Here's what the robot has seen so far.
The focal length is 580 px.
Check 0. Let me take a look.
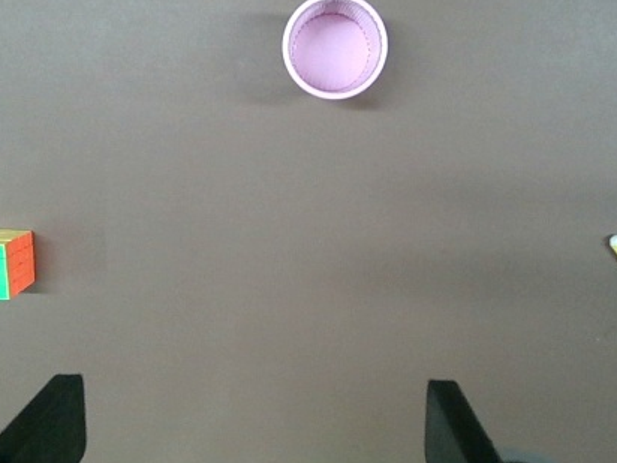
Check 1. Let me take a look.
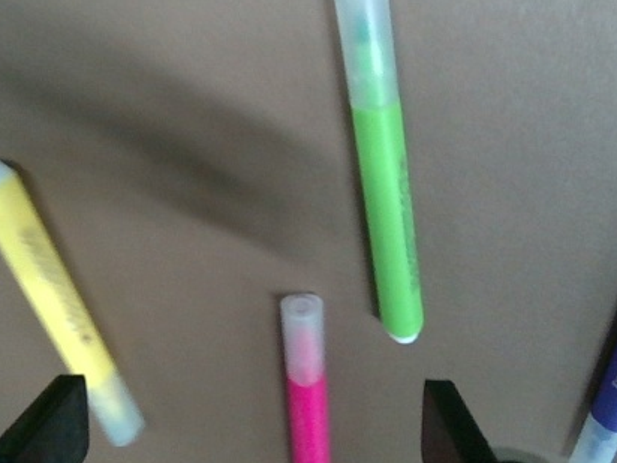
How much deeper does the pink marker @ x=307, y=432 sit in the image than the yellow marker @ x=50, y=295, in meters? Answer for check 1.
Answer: 0.045
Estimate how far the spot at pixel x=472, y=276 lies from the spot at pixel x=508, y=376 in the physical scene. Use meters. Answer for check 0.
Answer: 0.127
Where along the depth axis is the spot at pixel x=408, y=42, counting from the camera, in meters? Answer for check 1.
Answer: 0.173
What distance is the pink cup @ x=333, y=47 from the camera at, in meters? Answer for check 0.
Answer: 0.574
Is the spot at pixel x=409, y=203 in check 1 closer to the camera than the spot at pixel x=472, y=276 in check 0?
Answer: yes
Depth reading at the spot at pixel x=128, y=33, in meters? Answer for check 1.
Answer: 0.169
